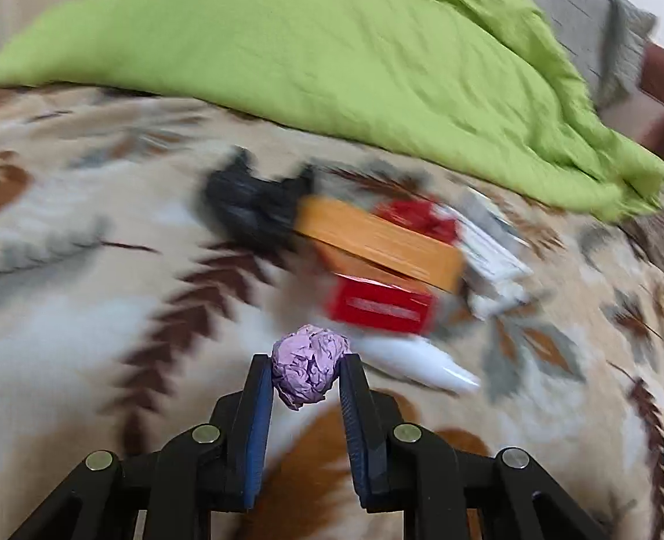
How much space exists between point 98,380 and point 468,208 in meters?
0.320

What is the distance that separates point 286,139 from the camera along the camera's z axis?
1.279ft

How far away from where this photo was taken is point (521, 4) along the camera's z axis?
49.3cm

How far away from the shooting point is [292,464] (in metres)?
0.139

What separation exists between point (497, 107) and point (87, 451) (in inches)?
26.59

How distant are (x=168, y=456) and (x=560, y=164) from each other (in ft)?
2.319

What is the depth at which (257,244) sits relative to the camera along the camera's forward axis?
23.3cm

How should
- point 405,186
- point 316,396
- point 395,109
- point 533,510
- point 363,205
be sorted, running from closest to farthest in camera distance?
point 533,510 → point 316,396 → point 363,205 → point 405,186 → point 395,109

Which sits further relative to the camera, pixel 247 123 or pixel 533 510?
pixel 247 123

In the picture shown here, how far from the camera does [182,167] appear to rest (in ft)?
0.817

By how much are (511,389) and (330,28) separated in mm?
481

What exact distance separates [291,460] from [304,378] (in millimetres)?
57

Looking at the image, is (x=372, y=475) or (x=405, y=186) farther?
(x=405, y=186)

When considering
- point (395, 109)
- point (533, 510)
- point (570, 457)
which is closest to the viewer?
point (533, 510)

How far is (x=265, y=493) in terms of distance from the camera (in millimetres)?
125

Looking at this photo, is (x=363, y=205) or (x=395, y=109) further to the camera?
(x=395, y=109)

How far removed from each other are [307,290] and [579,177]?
0.582 metres

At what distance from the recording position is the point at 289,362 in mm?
113

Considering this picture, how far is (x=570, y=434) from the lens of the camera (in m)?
0.182

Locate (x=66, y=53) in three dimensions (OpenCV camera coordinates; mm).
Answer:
(-344, -291, 308)

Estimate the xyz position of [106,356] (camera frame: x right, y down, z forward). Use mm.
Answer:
(-107, 42, 143)

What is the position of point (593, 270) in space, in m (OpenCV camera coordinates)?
(0.350, 0.000, 0.382)

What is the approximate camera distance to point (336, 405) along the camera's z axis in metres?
0.169
